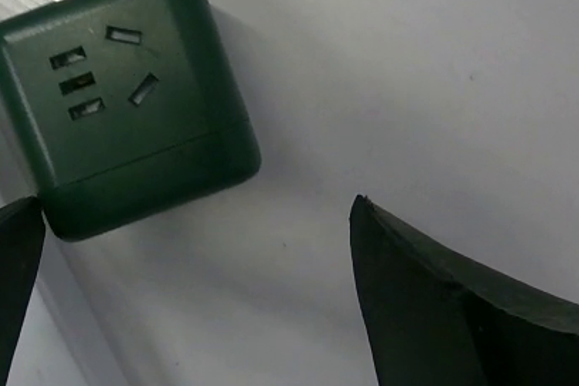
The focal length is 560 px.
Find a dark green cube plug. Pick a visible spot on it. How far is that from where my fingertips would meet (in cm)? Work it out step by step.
Where the fingertips would meet: at (193, 210), depth ≈ 14.9 cm
Dark green cube plug: at (114, 79), depth ≈ 13.3 cm
Ahead = object depth − fingertip depth = 13.3 − 14.9 = -1.6 cm
Right of the fingertips ≈ -1.8 cm
Down from the fingertips ≈ -3.3 cm
Total distance = √(ahead² + right² + down²) = √((-1.6)² + (-1.8)² + (-3.3)²) = 4.1 cm
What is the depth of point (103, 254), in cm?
19.4
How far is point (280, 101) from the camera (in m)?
0.19
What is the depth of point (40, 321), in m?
0.17
